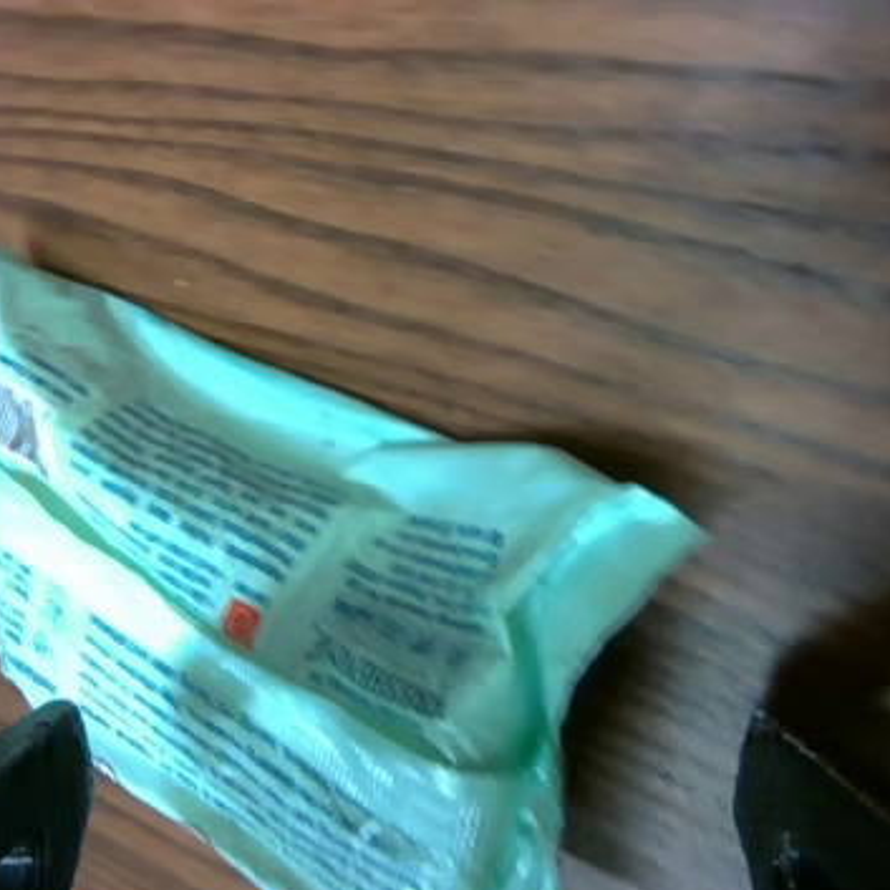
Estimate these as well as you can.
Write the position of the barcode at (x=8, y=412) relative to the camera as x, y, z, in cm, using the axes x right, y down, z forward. (-6.5, -0.6, 13.2)
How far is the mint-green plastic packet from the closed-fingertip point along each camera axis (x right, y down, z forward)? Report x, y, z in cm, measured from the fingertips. (-1.1, -1.7, 0.7)
